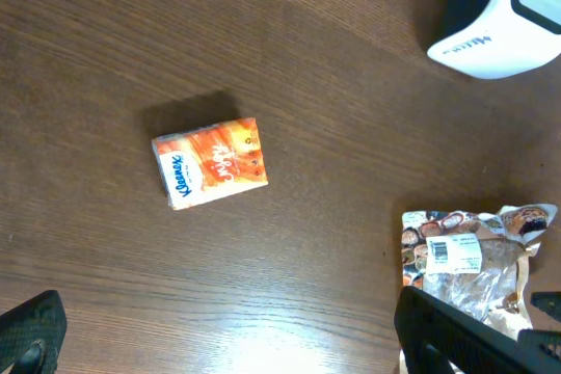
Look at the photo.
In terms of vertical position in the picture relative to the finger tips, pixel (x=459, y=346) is further down.
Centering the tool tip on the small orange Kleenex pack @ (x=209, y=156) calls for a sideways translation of 16 millimeters to the left.
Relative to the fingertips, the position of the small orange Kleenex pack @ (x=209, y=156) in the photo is higher.
